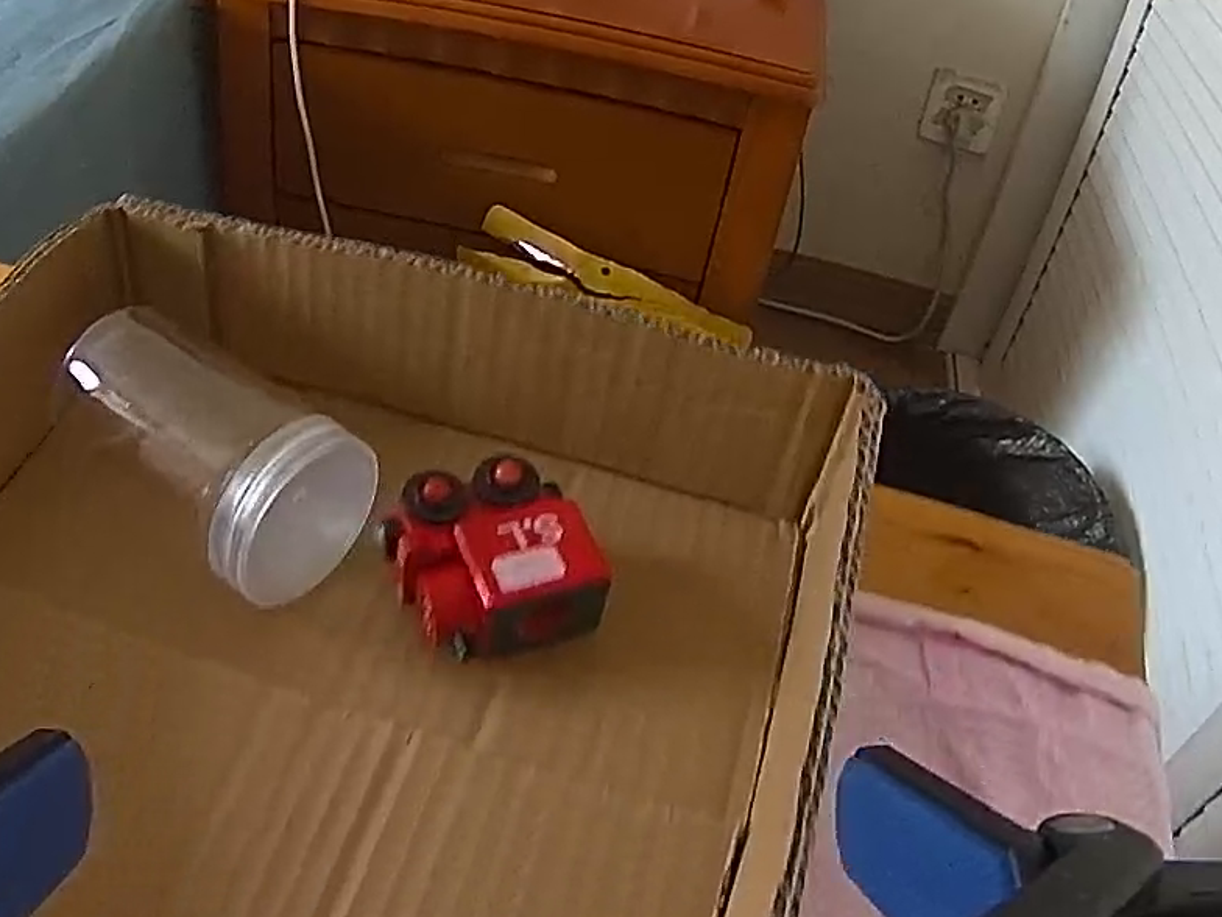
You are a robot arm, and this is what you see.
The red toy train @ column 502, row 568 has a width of 5.5 cm.
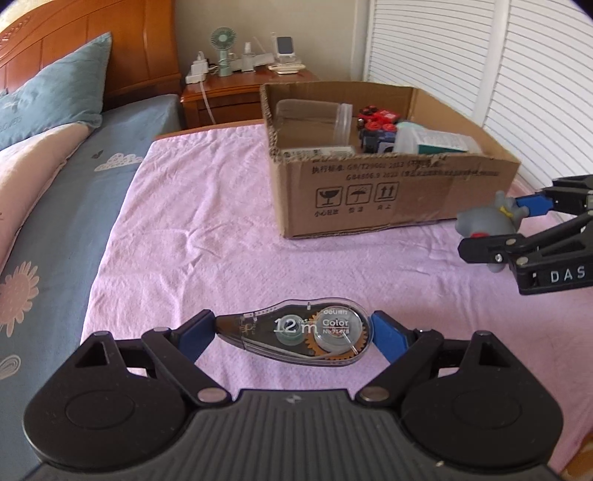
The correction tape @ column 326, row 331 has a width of 3.3 cm.
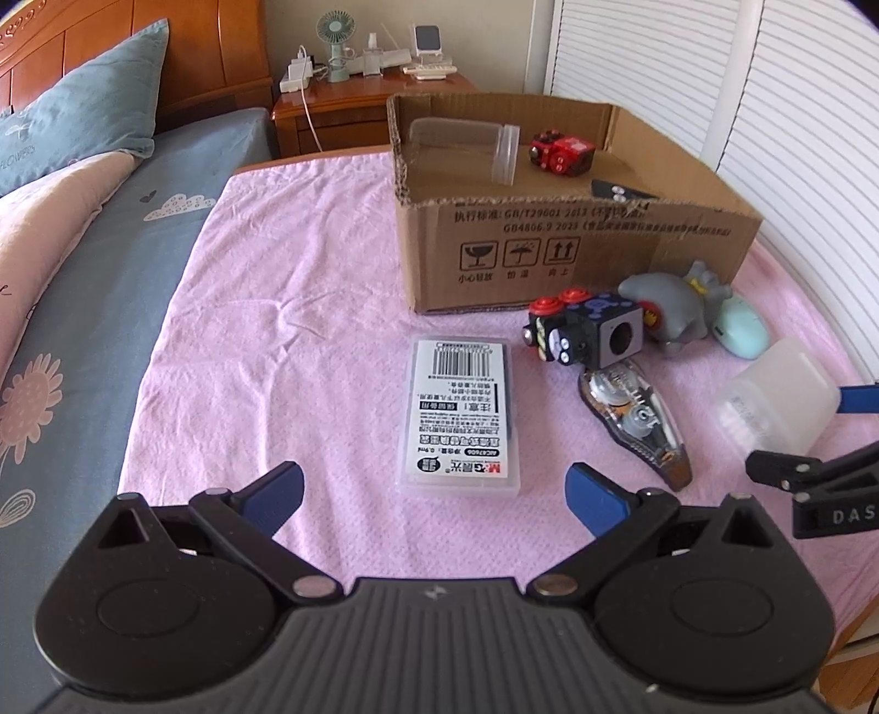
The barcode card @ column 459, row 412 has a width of 4.7 cm.
